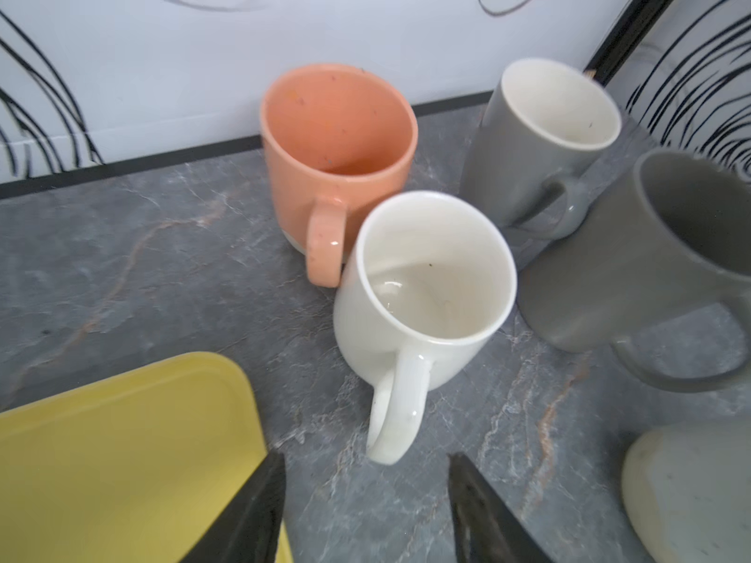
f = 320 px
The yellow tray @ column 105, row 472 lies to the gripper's left.
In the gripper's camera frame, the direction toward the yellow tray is down.
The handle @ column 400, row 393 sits 13.9 cm from the camera.
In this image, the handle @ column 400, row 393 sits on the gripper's right.
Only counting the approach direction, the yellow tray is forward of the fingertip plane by 4.8 cm.
